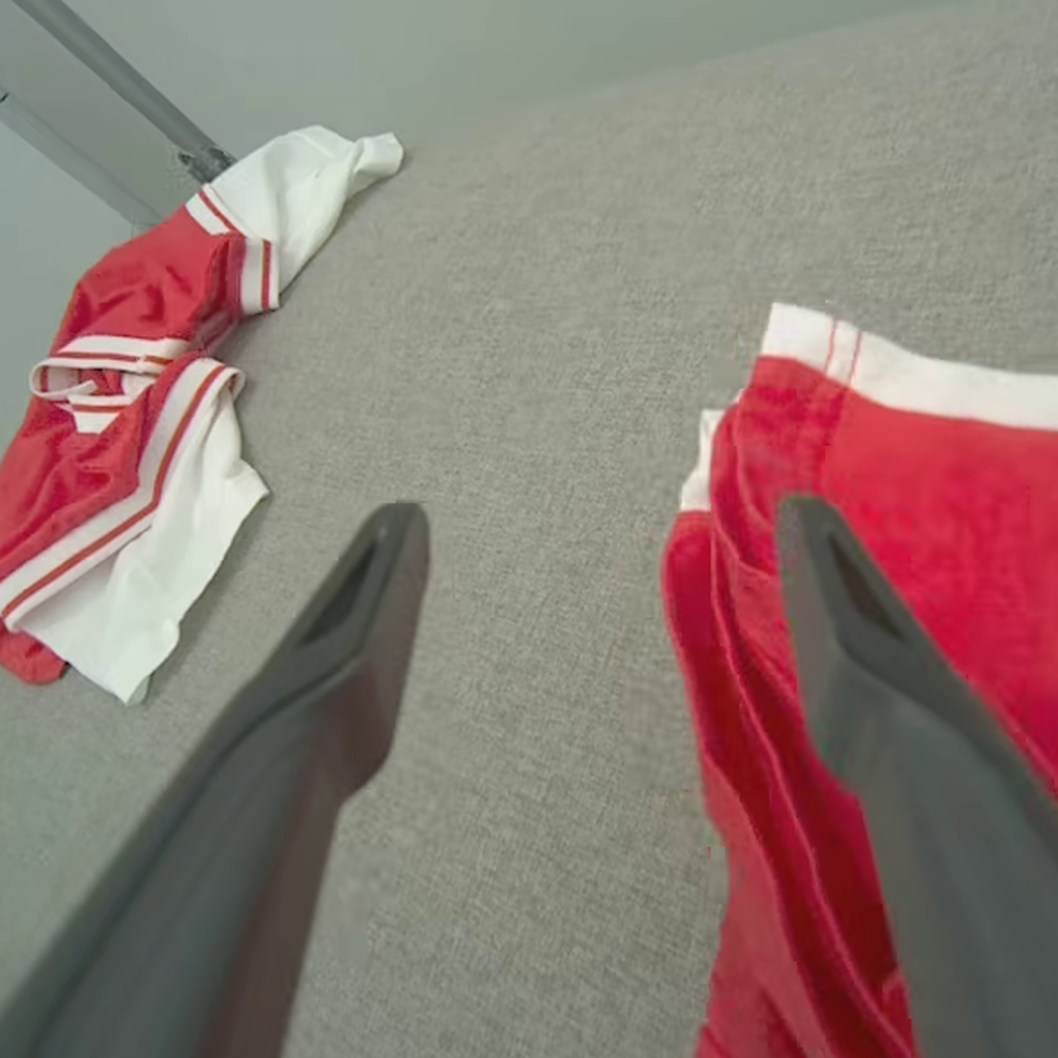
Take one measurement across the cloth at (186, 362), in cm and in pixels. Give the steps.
Actual size ≈ 33.2 cm
Opposite edges: (11, 670), (320, 129)
Apparent size = √((320 − 11)² + (670 − 129)²) = 623 px
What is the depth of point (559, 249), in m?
0.33
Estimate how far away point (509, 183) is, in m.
0.39
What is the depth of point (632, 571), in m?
0.23
